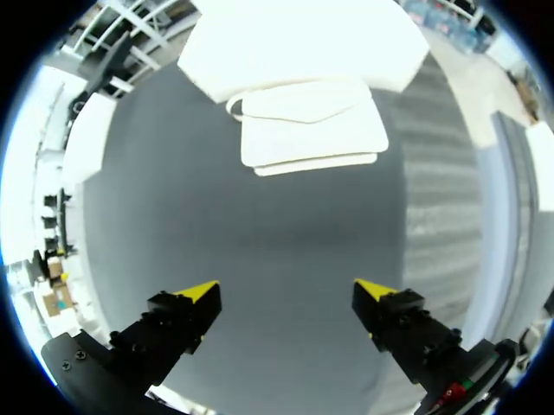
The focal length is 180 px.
> Give me the depth of the dark grey cloth-covered table at (260,243). Report lengths in m. Reply in plain English.
The dark grey cloth-covered table at (260,243) sits 0.299 meters from the camera.
> Estimate the distance from the camera to the flat white flap-fronted bag at (306,126). Report lengths in m. Reply in plain English.
The camera is separated from the flat white flap-fronted bag at (306,126) by 0.219 meters.
> Quick one: depth of the surface at (153,208)? Report lengths in m. Reply in plain English.
The z-distance from the camera to the surface at (153,208) is 0.346 meters.
